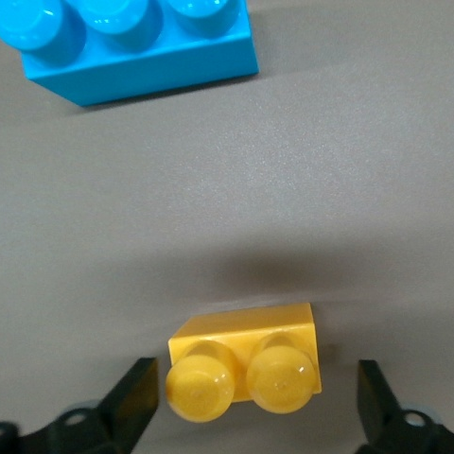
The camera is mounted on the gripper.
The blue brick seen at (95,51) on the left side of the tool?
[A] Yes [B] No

A

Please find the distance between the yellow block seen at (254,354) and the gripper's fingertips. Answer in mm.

19 mm

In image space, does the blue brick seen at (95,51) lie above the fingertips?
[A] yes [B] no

A

